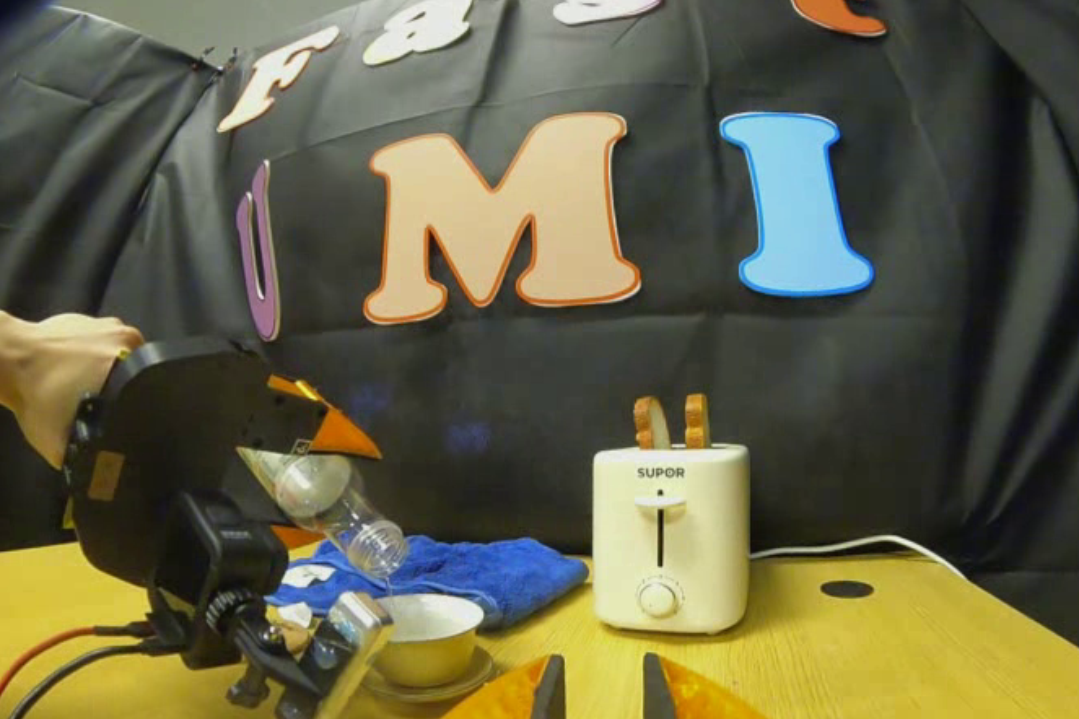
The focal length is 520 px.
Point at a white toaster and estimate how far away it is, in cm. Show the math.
Position in the image: (669, 490)
Endpoints: (593, 539), (747, 539)
Size in the image = 747 − 593 = 154 px
Real size ≈ 12.8 cm
Depth = focal length × real size / size in the image = 520 × 12.8 / 154 = 43.2 cm
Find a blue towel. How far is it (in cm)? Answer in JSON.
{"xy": [511, 575], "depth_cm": 46.2}
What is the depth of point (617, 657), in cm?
37.0
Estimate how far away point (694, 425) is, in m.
0.489
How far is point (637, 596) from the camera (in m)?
0.404
